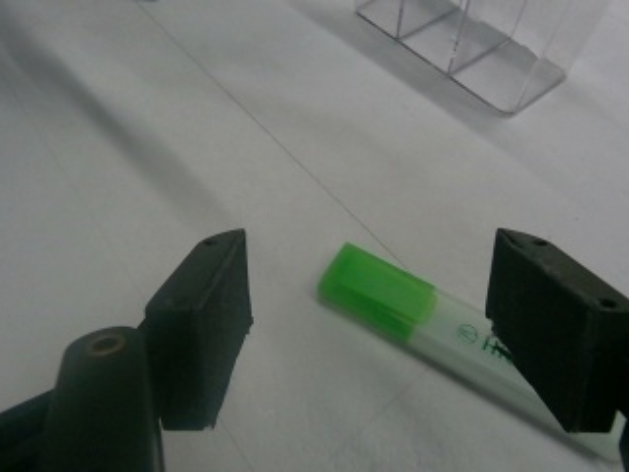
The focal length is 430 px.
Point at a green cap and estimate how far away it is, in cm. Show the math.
Pixel: (364, 286)
Opposite edges: (329, 268), (425, 318)
Size in the image = √((425 - 329)² + (318 - 268)²) = 108 px
True size ≈ 4.0 cm
Depth = focal length × true size / size in the image = 430 × 4.0 / 108 = 15.9 cm
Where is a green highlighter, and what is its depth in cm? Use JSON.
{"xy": [403, 307], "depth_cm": 15.6}
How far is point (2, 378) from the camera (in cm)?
15.5
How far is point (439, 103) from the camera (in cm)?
23.2
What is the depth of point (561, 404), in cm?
7.5
